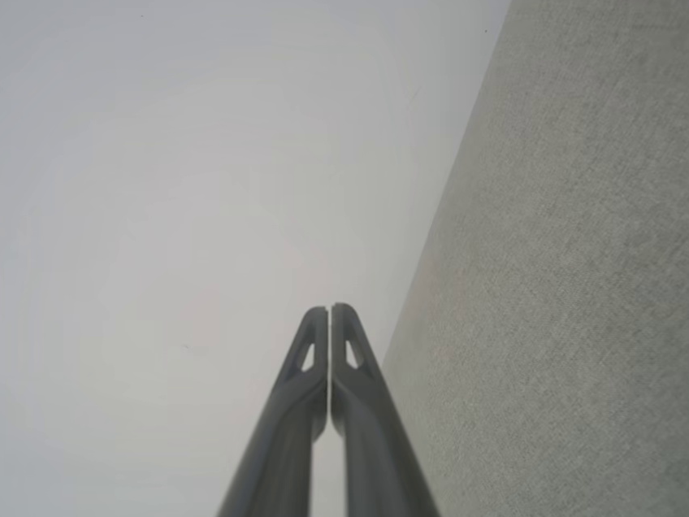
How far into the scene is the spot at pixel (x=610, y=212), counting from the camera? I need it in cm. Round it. 19 cm
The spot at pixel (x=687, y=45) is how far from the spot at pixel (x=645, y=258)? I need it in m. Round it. 0.09 m
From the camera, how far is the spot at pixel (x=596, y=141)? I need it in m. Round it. 0.21 m
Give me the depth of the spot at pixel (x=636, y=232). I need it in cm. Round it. 18 cm
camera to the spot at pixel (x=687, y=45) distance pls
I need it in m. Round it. 0.16 m
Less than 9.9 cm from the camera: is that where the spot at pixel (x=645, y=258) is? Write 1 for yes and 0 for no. 0
